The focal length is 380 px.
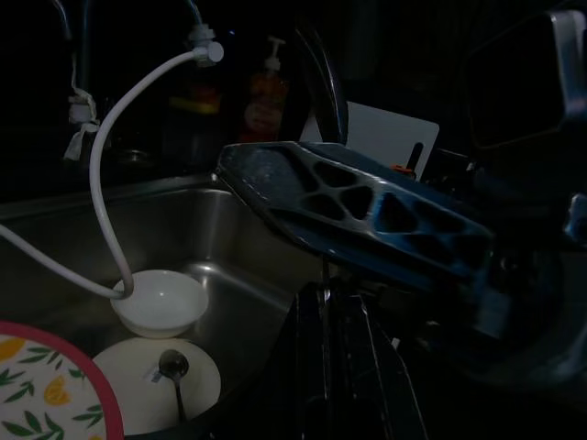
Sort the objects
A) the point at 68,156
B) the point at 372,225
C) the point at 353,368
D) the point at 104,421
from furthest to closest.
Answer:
the point at 68,156 > the point at 104,421 > the point at 372,225 > the point at 353,368

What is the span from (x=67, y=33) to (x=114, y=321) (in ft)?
1.307

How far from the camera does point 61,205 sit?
50.2 cm

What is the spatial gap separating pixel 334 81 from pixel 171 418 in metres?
0.495

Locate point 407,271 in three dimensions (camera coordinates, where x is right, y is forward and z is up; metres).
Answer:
(0.030, 0.100, -0.014)

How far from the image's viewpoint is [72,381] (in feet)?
0.713

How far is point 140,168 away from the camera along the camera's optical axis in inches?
25.19

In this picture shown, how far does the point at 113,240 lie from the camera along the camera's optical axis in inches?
15.59

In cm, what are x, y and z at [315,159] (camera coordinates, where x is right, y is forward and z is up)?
(0.5, 10.2, 1.6)

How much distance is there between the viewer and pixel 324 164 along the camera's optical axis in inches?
4.01

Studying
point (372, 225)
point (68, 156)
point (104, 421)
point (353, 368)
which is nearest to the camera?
point (353, 368)

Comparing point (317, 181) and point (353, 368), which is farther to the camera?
point (317, 181)

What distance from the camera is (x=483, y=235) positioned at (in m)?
0.104

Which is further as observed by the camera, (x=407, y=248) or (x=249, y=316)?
(x=249, y=316)

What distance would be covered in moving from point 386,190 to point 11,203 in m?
0.514

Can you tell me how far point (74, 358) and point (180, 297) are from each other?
0.401m

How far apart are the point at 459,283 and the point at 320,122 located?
58mm

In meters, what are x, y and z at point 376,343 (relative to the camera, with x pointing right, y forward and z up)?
(0.017, 0.079, -0.027)

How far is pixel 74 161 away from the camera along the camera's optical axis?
53.0 centimetres

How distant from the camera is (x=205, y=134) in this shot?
29.53 inches

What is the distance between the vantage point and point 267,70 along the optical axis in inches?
30.37

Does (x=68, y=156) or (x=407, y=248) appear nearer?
(x=407, y=248)

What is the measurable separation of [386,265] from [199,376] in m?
0.511
